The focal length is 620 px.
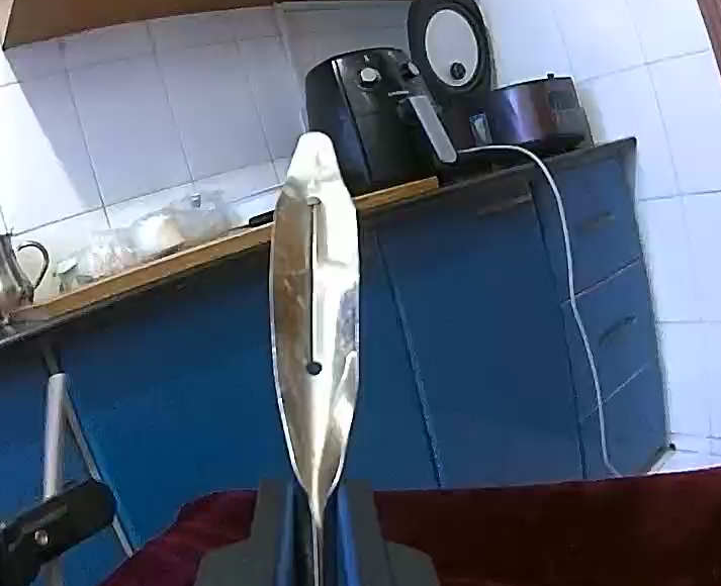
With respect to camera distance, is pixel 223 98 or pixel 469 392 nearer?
pixel 469 392

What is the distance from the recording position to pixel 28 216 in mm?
1036

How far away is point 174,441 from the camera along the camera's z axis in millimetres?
680

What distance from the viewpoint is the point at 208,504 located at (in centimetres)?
50.1

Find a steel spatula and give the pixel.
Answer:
(317, 295)

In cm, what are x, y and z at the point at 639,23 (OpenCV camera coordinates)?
(62.2, -59.9, 118.1)

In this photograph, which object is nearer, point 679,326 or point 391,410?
point 391,410

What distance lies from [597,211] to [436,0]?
2.027 ft

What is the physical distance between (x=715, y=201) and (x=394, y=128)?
717mm

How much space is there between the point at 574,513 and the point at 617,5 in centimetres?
123.7

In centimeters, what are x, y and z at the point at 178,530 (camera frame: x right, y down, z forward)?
(-14.7, 19.3, 46.3)

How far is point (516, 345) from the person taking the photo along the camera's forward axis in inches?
41.46

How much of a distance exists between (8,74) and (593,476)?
1442 millimetres

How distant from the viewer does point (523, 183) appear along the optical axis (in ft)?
3.527

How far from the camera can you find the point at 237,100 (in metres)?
1.306

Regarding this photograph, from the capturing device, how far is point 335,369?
5.05 inches

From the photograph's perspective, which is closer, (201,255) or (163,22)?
(201,255)

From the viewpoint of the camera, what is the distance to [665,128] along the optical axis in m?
1.226
